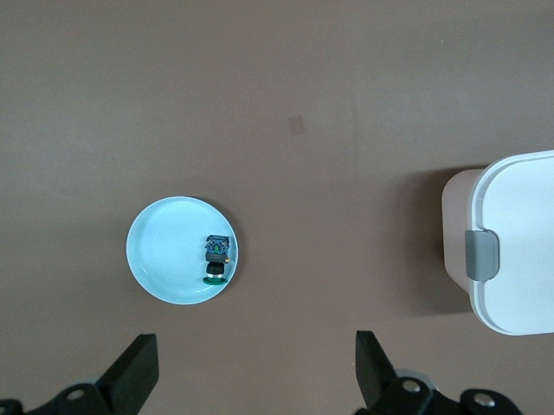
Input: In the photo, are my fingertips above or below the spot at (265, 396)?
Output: Above.
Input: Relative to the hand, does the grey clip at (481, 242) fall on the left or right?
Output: Right.
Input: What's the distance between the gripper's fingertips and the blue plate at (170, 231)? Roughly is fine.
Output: Roughly 433 millimeters.
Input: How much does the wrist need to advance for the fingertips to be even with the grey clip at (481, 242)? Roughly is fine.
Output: Roughly 251 millimeters.
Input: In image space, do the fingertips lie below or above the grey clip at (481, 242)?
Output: Below.
